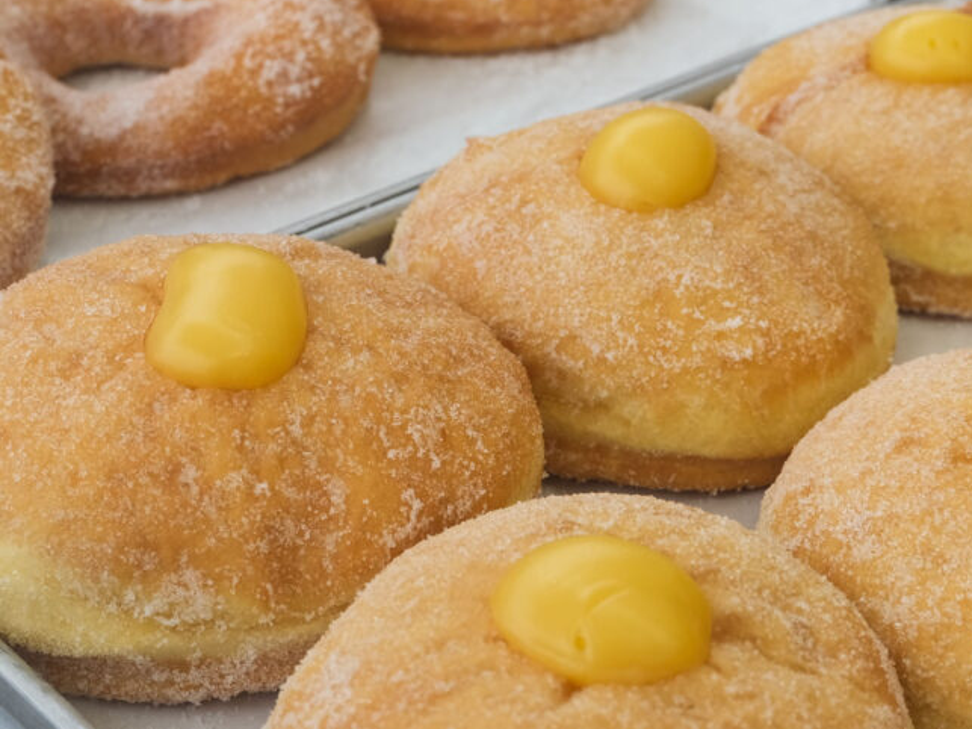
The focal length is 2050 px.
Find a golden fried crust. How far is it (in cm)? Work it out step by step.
Pixel: (661, 297)
Edge pixels: (402, 224), (883, 365)
Size in the image = sqrt((883 - 402)**2 + (365 - 224)**2) = 501 px
True size ~ 9.5 cm
Depth = focal length * true size / size in the image = 2050 * 9.5 / 501 = 38.9 cm
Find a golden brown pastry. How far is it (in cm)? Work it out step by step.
Pixel: (502, 685)
Edge pixels: (303, 663), (869, 631)
Size in the image = sqrt((869 - 303)**2 + (663 - 631)**2) = 567 px
True size ~ 8.3 cm
Depth = focal length * true size / size in the image = 2050 * 8.3 / 567 = 30.0 cm
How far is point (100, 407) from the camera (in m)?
0.335
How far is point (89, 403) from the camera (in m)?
0.335
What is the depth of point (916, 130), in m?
0.432
